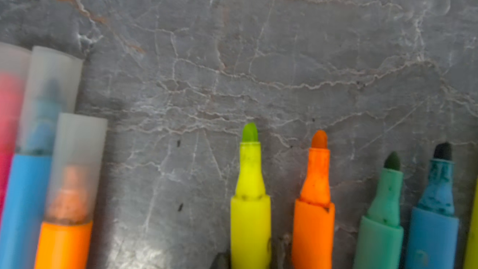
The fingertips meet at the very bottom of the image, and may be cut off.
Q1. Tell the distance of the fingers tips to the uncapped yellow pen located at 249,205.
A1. approximately 0.026 meters

